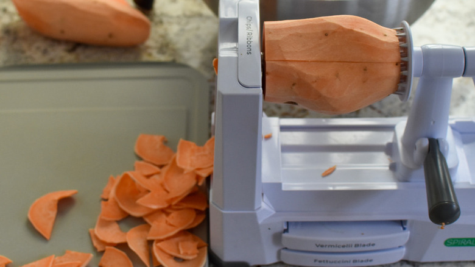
<question>Which would the camera see as farther away: the black handle grip or the single slice on tray at [47, 211]? Answer in a sentence.</question>
<answer>The single slice on tray sits farther back.</answer>
<question>Tell me the distance from the viewpoint to the peeled sweet potato at [330, 63]. Answer in a sentence.</question>
<answer>It's about 551 mm away.</answer>
<question>ok so the point at [222, 131] and the point at [191, 166], which one is further away from the camera in this shot
Tell me briefly.</question>
<answer>The point at [191, 166], I'd say.</answer>
<question>Camera-to-point at [390, 222] range? Tell me briefly.</question>
<answer>Close to 662 mm.</answer>
